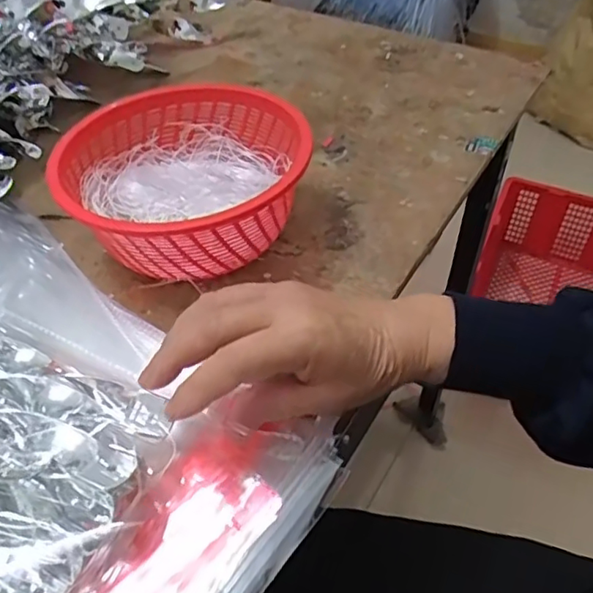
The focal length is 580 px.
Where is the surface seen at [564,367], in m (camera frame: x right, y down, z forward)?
(0.152, 0.040, 0.332)

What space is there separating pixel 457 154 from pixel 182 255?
284 mm

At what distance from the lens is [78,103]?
0.594 metres

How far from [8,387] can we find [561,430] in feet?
1.028

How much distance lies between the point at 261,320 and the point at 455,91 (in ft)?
1.359

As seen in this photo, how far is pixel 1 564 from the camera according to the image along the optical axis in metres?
0.256

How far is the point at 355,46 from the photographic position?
2.210 feet

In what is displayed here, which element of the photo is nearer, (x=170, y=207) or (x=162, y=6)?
(x=170, y=207)

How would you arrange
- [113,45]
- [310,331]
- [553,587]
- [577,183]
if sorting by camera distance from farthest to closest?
[577,183] > [113,45] > [553,587] > [310,331]

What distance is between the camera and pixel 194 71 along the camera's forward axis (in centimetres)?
65.2

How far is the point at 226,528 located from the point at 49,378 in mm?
126

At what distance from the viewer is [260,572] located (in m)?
0.293

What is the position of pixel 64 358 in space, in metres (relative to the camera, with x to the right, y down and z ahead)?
(-0.134, 0.036, 0.338)

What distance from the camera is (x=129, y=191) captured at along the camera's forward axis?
17.54 inches

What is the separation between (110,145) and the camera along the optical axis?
0.461 metres

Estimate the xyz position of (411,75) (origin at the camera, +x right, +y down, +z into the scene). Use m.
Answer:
(0.125, -0.240, 0.636)

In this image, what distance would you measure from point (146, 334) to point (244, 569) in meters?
0.163

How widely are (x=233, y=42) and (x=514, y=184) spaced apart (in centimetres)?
88.9

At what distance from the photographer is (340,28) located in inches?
28.03

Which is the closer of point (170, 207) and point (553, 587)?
point (553, 587)

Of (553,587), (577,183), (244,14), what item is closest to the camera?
(553,587)

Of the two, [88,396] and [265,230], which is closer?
[88,396]

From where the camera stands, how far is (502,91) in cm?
60.6
